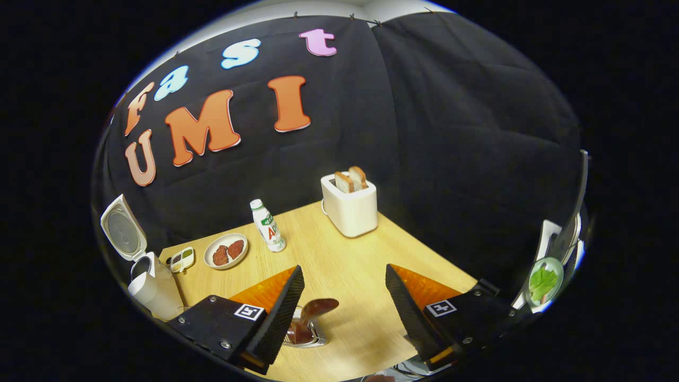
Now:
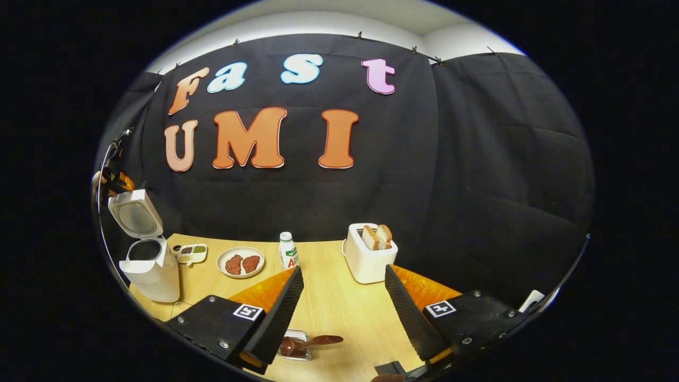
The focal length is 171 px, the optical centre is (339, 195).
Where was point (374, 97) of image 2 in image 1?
[317, 61]
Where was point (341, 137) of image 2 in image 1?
[292, 100]
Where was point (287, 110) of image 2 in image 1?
[232, 90]
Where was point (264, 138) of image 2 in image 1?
[216, 121]
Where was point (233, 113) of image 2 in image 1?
[181, 110]
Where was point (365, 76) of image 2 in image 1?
[305, 45]
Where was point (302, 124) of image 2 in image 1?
[250, 98]
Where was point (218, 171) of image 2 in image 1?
[180, 169]
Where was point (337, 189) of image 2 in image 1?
[300, 152]
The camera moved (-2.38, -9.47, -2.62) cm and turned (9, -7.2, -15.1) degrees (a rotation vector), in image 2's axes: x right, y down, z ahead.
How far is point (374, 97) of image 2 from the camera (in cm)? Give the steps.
Match in image 1: (317, 61)
Lens distortion: too large to triangulate
Estimated depth ≈ 68.8 cm
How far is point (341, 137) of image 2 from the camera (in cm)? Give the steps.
Match in image 1: (292, 100)
Lens distortion: too large to triangulate
Estimated depth ≈ 70.9 cm
